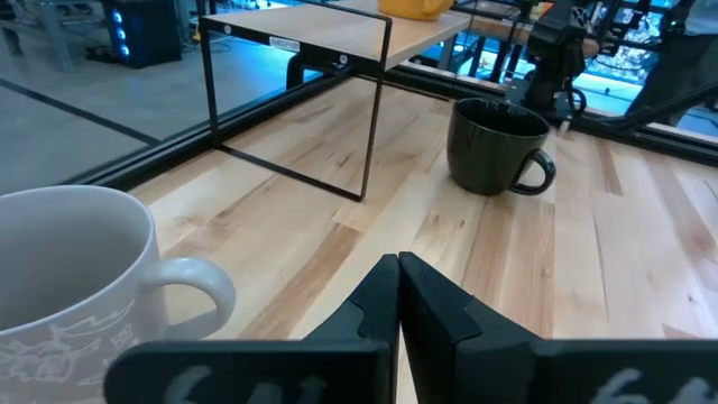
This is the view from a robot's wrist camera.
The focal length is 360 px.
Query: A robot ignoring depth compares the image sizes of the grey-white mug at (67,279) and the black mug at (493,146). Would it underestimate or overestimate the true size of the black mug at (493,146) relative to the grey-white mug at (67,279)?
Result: underestimate
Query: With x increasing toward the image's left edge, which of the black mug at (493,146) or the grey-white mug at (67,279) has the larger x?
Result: the grey-white mug
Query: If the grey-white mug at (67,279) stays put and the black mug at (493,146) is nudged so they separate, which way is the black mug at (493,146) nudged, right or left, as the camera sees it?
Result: right
